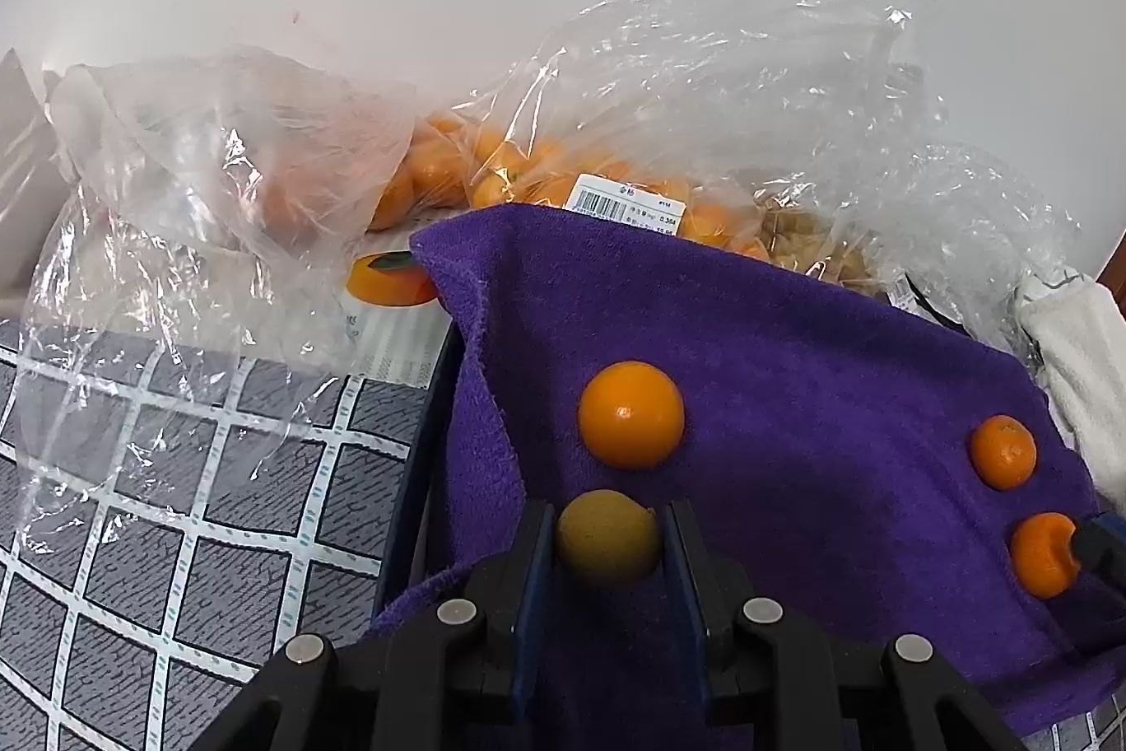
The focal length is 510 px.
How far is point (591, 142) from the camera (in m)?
0.250
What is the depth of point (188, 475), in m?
0.118
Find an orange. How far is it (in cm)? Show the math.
Pixel: (632, 414)
Edges: (577, 415), (685, 415)
Apparent size = 685 - 577 = 108 px
True size ≈ 3.4 cm
Depth = focal length × true size / apparent size = 510 × 3.4 / 108 = 16.1 cm
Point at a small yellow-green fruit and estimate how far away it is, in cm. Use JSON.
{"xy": [607, 538], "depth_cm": 10.8}
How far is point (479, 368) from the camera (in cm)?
12.6
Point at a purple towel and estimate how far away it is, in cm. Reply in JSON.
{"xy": [821, 392], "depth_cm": 22.2}
